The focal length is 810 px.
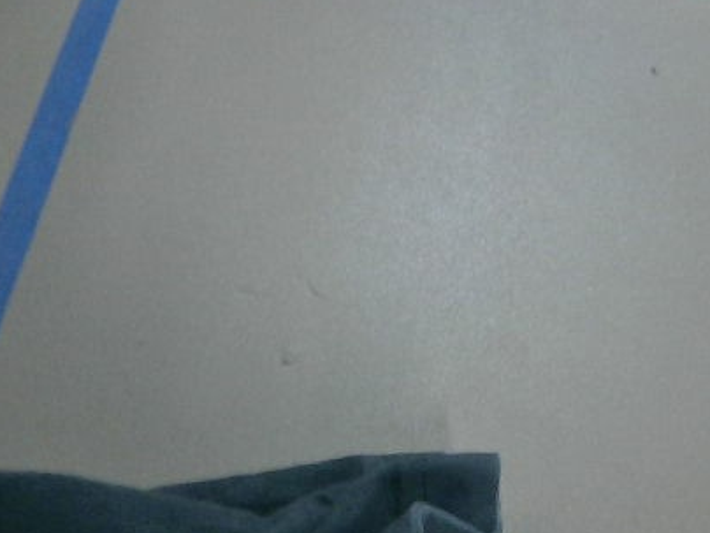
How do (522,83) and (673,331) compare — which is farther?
(522,83)

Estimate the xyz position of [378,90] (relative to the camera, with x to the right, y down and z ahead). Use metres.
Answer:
(0.008, -0.056, 0.258)

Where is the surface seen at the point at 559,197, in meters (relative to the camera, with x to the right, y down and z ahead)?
(0.066, -0.022, 0.258)

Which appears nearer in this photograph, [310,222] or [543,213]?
[310,222]

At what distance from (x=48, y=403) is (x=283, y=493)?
0.196 ft

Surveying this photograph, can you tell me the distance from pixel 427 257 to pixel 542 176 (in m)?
0.052

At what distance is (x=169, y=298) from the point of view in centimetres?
21.6

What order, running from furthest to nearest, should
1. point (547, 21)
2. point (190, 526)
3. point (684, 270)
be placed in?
point (547, 21), point (684, 270), point (190, 526)

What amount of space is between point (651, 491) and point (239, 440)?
116mm

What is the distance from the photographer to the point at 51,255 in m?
0.213

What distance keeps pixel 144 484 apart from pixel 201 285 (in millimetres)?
52

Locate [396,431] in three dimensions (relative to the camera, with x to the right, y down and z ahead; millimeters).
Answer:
(11, 44, 215)

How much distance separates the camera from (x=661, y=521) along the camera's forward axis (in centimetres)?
22.3

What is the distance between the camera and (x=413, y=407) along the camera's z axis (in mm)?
219

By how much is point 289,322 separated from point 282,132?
2.34 inches

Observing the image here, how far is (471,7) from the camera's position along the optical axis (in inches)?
11.07

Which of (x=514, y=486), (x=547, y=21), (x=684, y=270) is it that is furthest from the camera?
(x=547, y=21)

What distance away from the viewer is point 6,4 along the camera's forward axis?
238mm

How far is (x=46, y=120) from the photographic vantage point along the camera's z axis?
22.7cm

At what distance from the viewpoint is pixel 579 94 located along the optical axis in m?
0.278

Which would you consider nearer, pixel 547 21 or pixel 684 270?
pixel 684 270

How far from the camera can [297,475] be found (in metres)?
0.203

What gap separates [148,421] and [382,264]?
0.249ft
